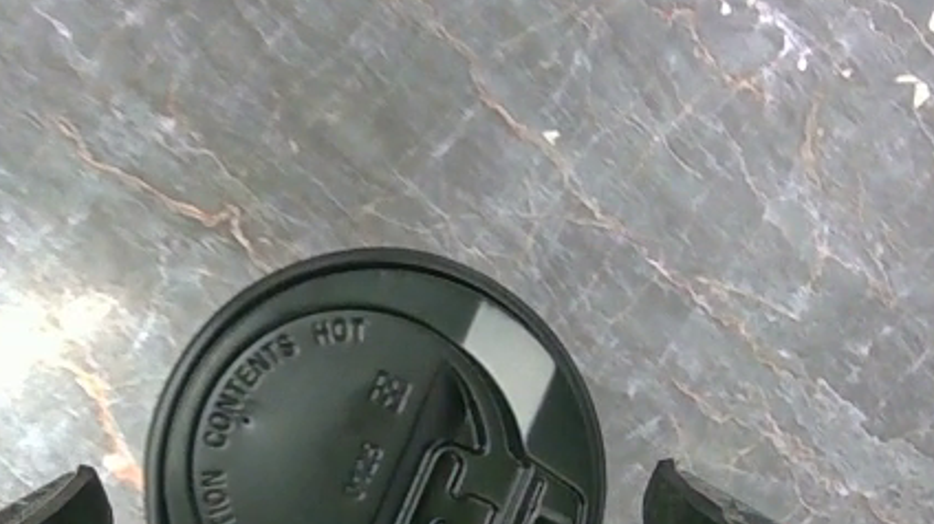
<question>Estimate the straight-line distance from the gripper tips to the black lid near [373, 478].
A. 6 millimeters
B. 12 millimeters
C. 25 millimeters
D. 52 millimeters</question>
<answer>C</answer>
